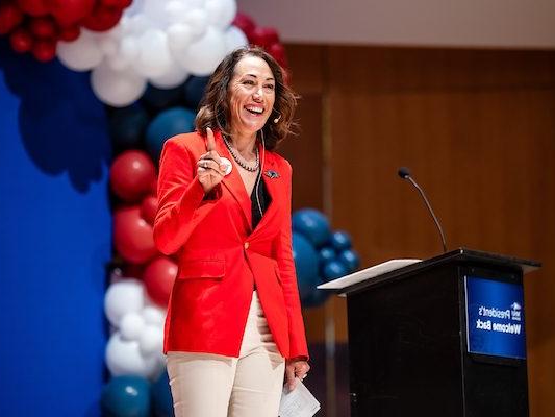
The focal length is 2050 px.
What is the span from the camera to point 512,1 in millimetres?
13740

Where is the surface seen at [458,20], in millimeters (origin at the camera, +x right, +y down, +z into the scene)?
(1231, -1277, 13905)

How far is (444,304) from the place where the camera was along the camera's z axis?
604 centimetres

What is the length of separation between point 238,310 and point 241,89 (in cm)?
65

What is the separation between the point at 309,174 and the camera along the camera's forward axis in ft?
47.9

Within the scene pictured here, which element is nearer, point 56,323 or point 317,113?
point 56,323

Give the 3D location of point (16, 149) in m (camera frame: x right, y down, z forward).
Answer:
(-1.20, -0.27, 9.39)

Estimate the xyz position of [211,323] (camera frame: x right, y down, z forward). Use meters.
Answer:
(-0.16, 0.28, 4.97)

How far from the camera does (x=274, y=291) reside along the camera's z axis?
5.25 metres

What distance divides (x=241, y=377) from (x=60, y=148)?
4846 mm

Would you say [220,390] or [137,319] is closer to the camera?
[220,390]

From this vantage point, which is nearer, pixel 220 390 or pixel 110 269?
pixel 220 390

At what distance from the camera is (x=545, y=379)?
1449cm

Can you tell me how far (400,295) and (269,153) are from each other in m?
0.91

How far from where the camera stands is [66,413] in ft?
31.6

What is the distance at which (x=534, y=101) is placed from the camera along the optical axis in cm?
1479

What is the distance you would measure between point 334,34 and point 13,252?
16.7ft

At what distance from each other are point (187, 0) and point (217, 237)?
4901 millimetres

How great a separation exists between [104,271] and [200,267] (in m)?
5.15

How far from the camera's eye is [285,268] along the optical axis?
217 inches

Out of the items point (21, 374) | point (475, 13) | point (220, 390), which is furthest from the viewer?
point (475, 13)

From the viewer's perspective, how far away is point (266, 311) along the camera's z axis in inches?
203

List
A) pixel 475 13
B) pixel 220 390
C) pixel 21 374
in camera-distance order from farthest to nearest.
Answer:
1. pixel 475 13
2. pixel 21 374
3. pixel 220 390
